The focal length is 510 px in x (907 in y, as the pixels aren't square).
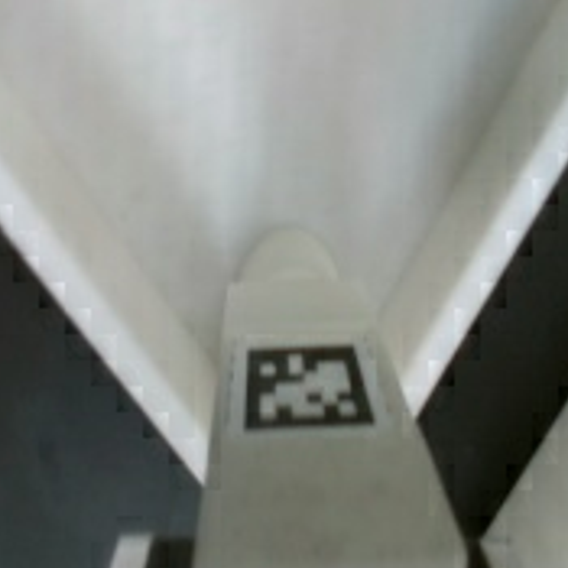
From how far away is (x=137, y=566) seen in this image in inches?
3.15

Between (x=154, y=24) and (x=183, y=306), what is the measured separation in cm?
4.3

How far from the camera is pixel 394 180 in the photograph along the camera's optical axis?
142mm

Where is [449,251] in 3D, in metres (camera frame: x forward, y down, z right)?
(0.129, -0.005, 0.041)

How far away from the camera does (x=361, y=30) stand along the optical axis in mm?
135

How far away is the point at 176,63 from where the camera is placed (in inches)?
5.25

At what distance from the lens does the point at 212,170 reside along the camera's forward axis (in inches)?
5.45

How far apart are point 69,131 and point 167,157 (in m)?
0.025

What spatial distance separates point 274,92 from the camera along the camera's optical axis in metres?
0.136

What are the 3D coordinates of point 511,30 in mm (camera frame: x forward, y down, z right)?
(136, -37, 59)

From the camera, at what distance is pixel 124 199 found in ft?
0.454

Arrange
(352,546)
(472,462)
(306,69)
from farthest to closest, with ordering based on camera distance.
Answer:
(472,462), (306,69), (352,546)

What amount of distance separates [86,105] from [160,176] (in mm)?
21

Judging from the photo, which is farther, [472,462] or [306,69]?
[472,462]

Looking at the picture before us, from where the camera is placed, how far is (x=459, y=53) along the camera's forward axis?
13.7 centimetres

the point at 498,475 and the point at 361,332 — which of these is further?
the point at 498,475

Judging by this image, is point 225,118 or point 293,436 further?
point 225,118

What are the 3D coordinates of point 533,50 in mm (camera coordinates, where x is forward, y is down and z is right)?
(136, -34, 65)

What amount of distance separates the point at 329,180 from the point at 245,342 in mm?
55

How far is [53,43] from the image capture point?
13.1 centimetres

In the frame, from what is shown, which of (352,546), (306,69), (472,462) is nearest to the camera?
(352,546)

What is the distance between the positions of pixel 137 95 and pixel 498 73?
0.095 metres
